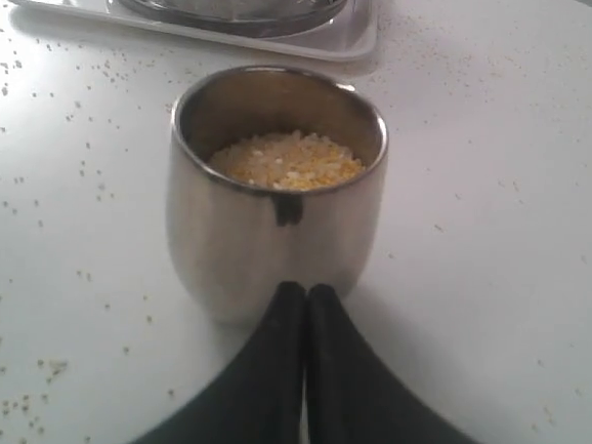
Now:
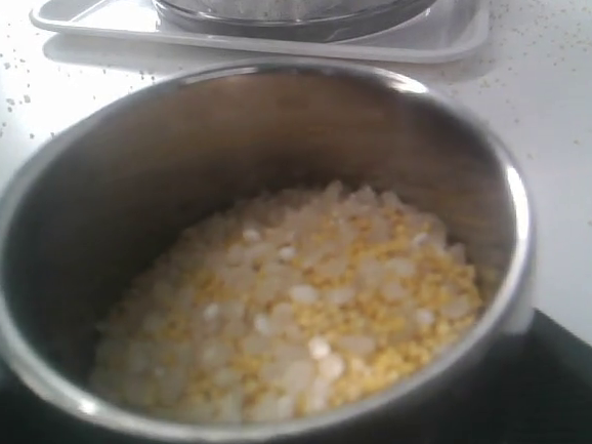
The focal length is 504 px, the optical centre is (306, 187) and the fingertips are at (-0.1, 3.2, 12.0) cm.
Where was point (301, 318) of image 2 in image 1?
[294, 183]
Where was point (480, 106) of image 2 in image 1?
[369, 94]
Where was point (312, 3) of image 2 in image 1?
[248, 8]
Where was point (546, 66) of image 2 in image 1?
[412, 69]
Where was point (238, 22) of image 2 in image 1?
[189, 15]
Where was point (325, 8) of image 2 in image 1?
[257, 12]
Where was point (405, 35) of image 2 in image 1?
[315, 38]
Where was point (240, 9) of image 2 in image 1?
[195, 6]
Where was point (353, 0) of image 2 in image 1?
[278, 8]
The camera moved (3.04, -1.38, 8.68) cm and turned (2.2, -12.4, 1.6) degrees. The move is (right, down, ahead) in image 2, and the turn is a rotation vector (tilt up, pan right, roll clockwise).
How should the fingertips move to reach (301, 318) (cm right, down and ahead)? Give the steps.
In image 1: (294, 183)
Lens distortion: small
Corrected for the turn = (294, 183) rotated by (-2.2, 12.4, -1.6) degrees = (404, 201)
Disparity in y = 201 − 318 = -117 px
Pixels from centre = 201 − 187 = 14 px
Depth = (focal length × move down − pixels from centre × move ahead) / disparity = (504 × (-1.38) − 14 × 8.68) / (-117) = (-695.52 − 121.52) / (-117) = -817.04 / (-117) = 7.0 cm
Right of the camera = (x − centre x) × depth / focal length = (301 − 306) × 7.0 / 504 = -0.1 cm
Down from the camera = (y − centre y) × depth / focal length = (318 − 187) × 7.0 / 504 = 1.8 cm
Offset = (right, down, depth) − fingertips = (-0.1, 1.8, 7.0) − (-0.1, 3.2, 12.0) = (0.0, -1.4, -5.0) cm
Between the fingers? no
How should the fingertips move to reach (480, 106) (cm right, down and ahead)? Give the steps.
In image 1: (369, 94)
Lens distortion: small
Corrected for the turn = (369, 94) rotated by (-2.2, 12.4, -1.6) degrees = (481, 106)
Disparity in x = 481 − 480 = 1 px, too small to triangulate
Depth ≈ 21.7 cm
Right of the camera = (x − centre x) × depth / focal length = (480 − 306) × 21.7 / 504 = 7.5 cm
Down from the camera = (y − centre y) × depth / focal length = (106 − 187) × 21.7 / 504 = -3.5 cm
Offset = (right, down, depth) − fingertips = (7.5, -3.5, 21.7) − (-0.1, 3.2, 12.0) = (7.6, -6.7, 9.7) cm
Between the fingers? no
